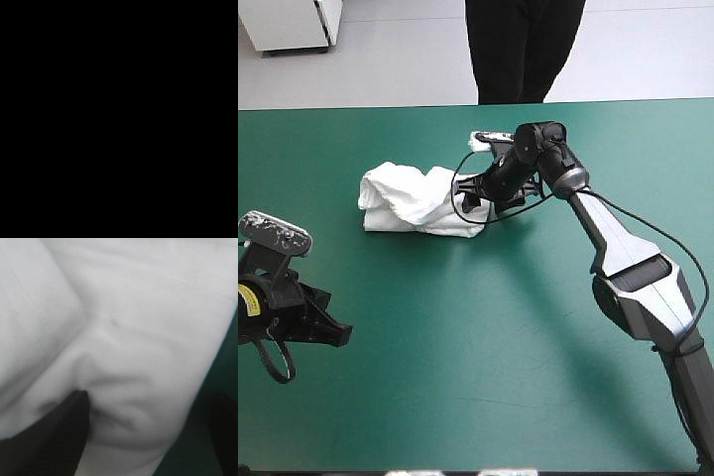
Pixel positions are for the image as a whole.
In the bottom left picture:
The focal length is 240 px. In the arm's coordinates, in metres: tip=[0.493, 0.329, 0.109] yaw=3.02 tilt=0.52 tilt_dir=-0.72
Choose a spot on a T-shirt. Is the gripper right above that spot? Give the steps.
T-shirt: at (138, 312)
Where the gripper would land: (149, 409)
Error right in the image: about -0.008 m
Error up in the image: about 0.048 m
Image right, in the arm's axes = (cos(yaw), sin(yaw)) = (cos(3.02), sin(3.02)) = (-0.993, 0.121)
Image up, in the arm's axes = (-sin(yaw), cos(yaw)) = (-0.121, -0.993)
Move = error right * image right + error up * image up = -0.008 * (-0.993, 0.121) + 0.048 * (-0.121, -0.993) = (0.002, -0.049) m
Goal = tip + move = (0.493, 0.329) + (0.002, -0.049) = (0.495, 0.280) m
Length of the move = sqrt(0.002^2 + (-0.049)^2) = 0.049 m
Lined up (within 0.02 m)? 0.049 >= 0.02, so no
